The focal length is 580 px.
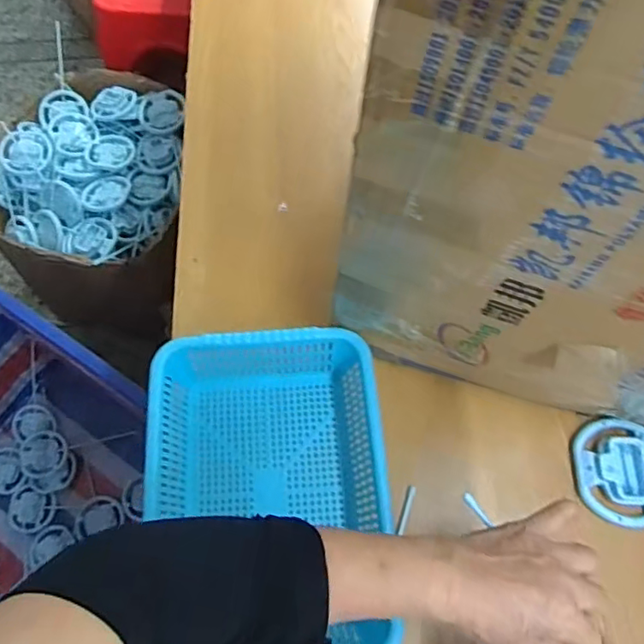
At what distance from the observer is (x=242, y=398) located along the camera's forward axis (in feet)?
2.07

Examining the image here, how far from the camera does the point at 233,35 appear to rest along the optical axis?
0.86m

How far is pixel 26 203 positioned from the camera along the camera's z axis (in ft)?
3.90

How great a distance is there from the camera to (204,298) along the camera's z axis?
2.264 feet

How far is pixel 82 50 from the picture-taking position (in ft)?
6.51

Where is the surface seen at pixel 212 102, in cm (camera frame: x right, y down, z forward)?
(-15.7, -31.5, 80.6)

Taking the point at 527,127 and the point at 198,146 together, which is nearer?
the point at 527,127

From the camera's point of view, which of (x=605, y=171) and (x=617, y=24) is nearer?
(x=617, y=24)

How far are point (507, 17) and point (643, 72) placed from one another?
58 mm

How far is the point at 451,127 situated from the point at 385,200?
8.3cm

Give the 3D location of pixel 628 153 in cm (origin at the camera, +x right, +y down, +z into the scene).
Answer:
(14.2, -7.9, 27.1)

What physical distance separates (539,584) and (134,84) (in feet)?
4.19

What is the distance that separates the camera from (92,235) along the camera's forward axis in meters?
1.18

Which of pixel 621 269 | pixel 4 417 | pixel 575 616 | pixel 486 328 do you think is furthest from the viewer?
pixel 4 417

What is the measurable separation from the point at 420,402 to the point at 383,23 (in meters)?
0.45

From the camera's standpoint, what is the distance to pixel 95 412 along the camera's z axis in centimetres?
137.7

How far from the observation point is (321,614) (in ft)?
1.22

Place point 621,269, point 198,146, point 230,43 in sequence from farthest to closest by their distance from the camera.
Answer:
point 230,43, point 198,146, point 621,269

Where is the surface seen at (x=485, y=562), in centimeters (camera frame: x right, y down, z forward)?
(11.0, 16.1, 40.4)

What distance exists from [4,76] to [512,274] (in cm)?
203.9

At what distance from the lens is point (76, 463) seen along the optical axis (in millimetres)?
1357

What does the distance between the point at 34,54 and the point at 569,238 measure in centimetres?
212.6

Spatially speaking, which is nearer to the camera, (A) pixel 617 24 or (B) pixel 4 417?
(A) pixel 617 24
